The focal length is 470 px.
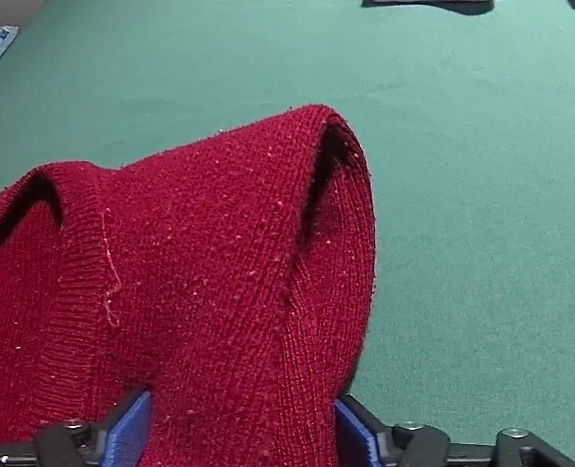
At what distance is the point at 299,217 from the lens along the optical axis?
0.122 metres

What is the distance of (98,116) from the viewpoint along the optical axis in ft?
1.060

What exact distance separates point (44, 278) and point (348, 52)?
20.3 centimetres

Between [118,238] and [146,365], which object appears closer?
[146,365]

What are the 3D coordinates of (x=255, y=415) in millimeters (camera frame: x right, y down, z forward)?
(-7, 40, 100)

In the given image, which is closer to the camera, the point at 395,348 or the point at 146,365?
the point at 146,365

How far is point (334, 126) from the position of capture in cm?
14.7

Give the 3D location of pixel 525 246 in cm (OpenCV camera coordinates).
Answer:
(9.4, 0.3, 17.3)

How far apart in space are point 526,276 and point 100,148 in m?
0.262

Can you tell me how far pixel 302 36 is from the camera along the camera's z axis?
28.9 centimetres

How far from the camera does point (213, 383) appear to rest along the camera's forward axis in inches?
4.19

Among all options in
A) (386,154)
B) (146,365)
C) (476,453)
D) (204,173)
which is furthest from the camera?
(386,154)

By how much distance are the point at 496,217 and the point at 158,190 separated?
0.428 ft

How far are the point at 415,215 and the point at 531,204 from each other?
5.0cm

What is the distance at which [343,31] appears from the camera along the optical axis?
10.92 inches

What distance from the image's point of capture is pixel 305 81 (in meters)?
0.264

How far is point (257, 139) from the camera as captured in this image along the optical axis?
0.479ft

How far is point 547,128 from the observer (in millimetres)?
196

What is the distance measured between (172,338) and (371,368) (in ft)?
0.269

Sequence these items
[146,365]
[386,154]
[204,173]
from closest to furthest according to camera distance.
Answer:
[146,365]
[204,173]
[386,154]

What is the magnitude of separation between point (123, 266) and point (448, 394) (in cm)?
11.7

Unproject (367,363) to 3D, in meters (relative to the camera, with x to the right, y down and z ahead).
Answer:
(0.030, 0.047, 0.171)
